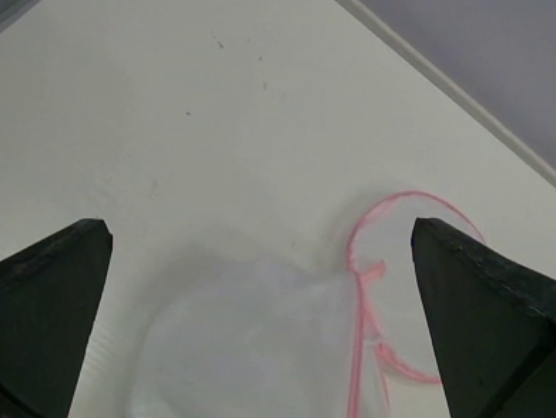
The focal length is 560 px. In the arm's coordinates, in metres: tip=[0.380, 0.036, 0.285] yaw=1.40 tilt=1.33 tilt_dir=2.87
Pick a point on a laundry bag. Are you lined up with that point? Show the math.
Laundry bag: pixel (248, 390)
Going straight down, the gripper lands at: (115, 344)
Gap right in the image ≈ 0.070 m
Gap up in the image ≈ -0.031 m
Image right, in the arm's axes = (cos(yaw), sin(yaw)) = (cos(1.40), sin(1.40)) = (0.170, 0.985)
Image up, in the arm's axes = (-sin(yaw), cos(yaw)) = (-0.985, 0.170)
Move = gap right · image right + gap up · image up = 0.070 · (0.170, 0.985) + (-0.031) · (-0.985, 0.170) = (0.042, 0.064) m
Goal = tip + move = (0.380, 0.036) + (0.042, 0.064) = (0.422, 0.100) m
Length of the move = √(0.042² + 0.064²) = 0.077 m
Lined up (within 0.02 m)? 0.077 ≥ 0.02, so no
